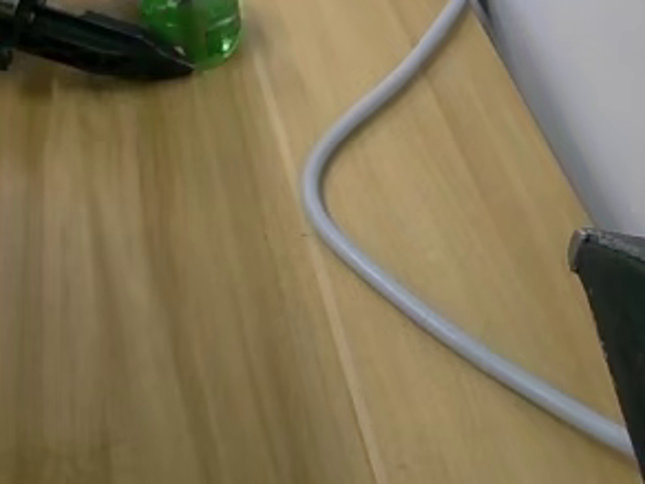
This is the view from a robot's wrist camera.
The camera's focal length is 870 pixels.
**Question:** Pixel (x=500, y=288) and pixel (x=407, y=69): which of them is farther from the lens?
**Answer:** Pixel (x=407, y=69).

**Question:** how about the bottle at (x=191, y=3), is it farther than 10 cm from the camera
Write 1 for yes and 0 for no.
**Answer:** 1

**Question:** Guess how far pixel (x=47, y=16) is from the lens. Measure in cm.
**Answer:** 34.8 cm.

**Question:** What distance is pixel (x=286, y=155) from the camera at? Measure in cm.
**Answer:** 34.4 cm.

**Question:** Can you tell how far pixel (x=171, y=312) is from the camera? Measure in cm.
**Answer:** 30.4 cm.

